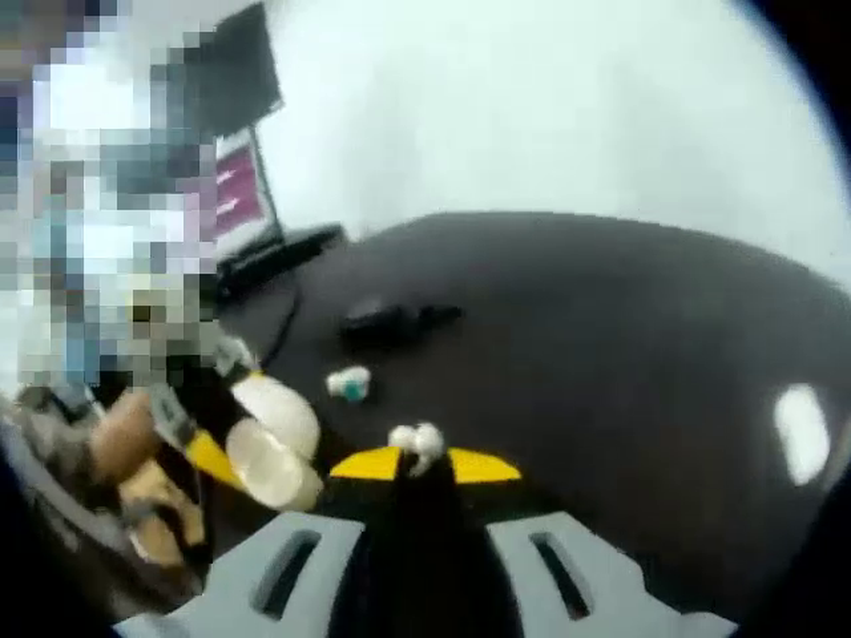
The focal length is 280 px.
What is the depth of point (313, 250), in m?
1.208
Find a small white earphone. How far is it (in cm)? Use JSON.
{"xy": [418, 441], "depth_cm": 11.2}
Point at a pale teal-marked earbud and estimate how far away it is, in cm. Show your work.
Position in the image: (349, 384)
Opposite edges: (348, 367), (348, 402)
Apparent size = 402 - 367 = 35 px
Actual size ≈ 2.3 cm
Depth = focal length * actual size / apparent size = 280 * 2.3 / 35 = 18.4 cm
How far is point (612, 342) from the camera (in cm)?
16.1
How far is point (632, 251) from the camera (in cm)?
28.4
